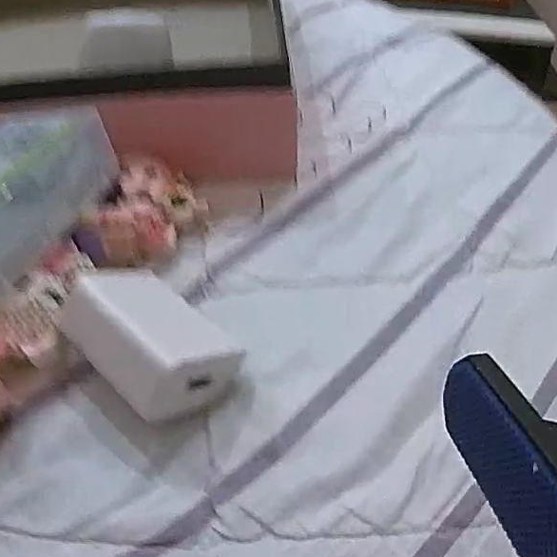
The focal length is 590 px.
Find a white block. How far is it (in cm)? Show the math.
Pixel: (136, 329)
Opposite edges: (80, 281), (212, 402)
Apparent span = √((212 − 80)² + (402 − 281)²) = 179 px
True span ≈ 5.7 cm
Depth = focal length × true span ÷ apparent span = 590 × 5.7 ÷ 179 = 18.8 cm
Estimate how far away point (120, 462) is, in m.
0.169
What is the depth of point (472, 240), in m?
0.225
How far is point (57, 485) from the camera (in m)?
0.163
